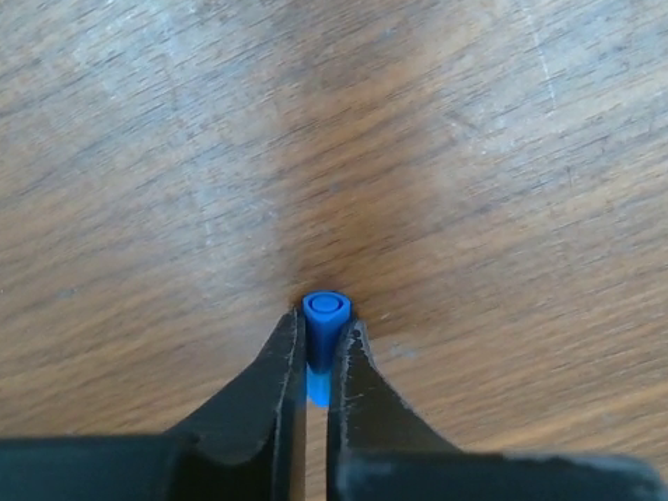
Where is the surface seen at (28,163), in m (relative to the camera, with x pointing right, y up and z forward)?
(-0.074, 0.021, 0.133)

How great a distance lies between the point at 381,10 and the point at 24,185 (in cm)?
9.6

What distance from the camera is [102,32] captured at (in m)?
0.117

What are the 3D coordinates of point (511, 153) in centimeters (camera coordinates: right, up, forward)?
(4.1, 2.2, 12.4)

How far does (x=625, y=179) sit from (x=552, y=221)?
0.019 metres

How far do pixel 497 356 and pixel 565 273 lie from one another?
0.102 feet

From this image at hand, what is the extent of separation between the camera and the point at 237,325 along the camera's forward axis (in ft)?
0.504

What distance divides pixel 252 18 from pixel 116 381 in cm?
11.4

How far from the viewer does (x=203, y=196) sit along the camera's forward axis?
134 mm

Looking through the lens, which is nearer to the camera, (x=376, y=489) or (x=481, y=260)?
(x=376, y=489)

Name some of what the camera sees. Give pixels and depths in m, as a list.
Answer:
- small blue cap [325, 311]: 0.138 m

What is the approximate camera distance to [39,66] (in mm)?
121

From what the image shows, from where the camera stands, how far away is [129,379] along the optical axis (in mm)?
167

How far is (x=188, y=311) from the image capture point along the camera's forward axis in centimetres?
15.2

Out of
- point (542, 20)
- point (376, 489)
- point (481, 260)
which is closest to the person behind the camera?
point (376, 489)

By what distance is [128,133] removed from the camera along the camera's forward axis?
5.03 inches

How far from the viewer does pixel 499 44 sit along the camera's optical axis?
0.368 feet

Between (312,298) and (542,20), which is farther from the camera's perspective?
(312,298)
